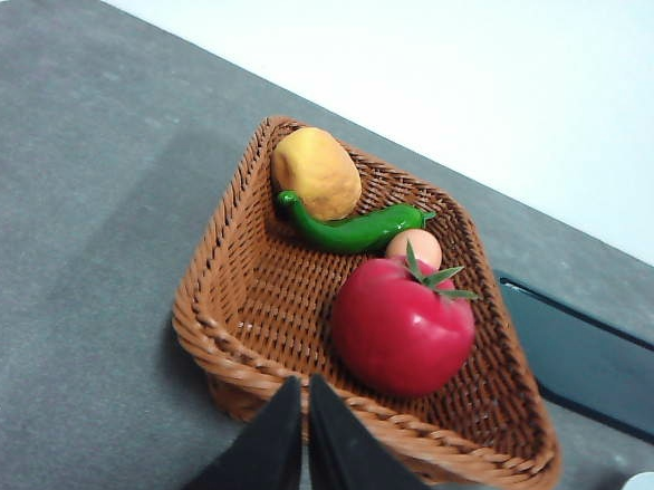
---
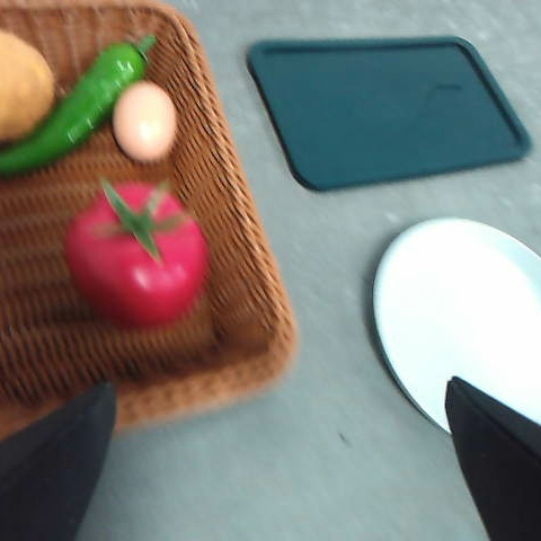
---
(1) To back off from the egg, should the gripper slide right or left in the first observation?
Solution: Left
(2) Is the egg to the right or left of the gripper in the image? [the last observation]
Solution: Left
